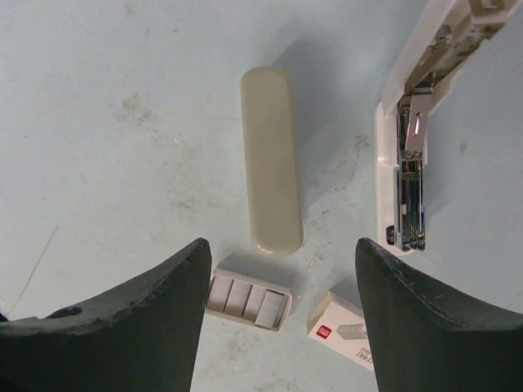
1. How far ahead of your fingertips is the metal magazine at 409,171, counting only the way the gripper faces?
around 7.3 centimeters
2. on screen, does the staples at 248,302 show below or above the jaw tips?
below
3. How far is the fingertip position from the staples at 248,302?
around 11.4 centimeters
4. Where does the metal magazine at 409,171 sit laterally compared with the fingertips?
right by 7.8 centimeters
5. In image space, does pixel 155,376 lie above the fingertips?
no
